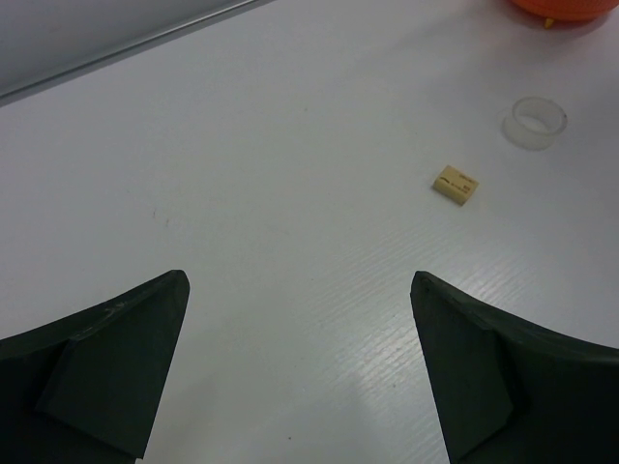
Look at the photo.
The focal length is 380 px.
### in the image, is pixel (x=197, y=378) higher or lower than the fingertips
Pixel (x=197, y=378) is lower in the image.

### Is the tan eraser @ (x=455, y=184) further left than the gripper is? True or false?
false

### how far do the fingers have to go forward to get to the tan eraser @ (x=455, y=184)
6.3 in in the pointing direction.

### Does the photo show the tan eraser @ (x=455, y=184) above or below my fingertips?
In the photo, the tan eraser @ (x=455, y=184) is above the fingertips.

